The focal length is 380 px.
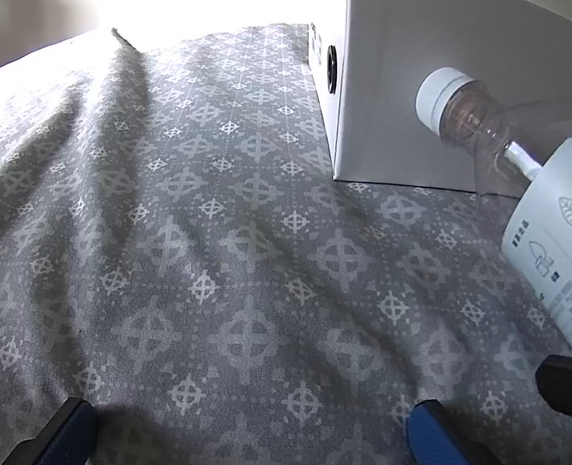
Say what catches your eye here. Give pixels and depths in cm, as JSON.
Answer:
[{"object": "white box", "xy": [396, 41], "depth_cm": 14.4}]

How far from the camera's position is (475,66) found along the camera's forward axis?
0.15 m

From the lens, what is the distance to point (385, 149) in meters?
0.18

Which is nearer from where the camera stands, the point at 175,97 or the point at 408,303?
the point at 408,303

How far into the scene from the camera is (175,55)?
12.78 inches

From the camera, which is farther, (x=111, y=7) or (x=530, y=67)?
(x=111, y=7)

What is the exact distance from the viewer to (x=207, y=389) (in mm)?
111

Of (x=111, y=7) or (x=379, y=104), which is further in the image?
(x=111, y=7)

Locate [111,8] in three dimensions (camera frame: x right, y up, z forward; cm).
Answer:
(-51.9, 75.1, 97.4)

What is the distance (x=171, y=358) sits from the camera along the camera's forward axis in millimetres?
118

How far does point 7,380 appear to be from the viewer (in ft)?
0.34

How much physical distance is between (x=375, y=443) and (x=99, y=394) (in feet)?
0.30

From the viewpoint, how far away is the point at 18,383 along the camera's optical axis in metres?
0.10

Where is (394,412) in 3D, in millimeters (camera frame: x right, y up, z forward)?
(37, -56, 109)

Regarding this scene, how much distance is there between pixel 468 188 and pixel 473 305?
0.08 m

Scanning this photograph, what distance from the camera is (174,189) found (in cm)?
18.0

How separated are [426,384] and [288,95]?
0.21 metres

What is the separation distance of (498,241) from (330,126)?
10.6 centimetres
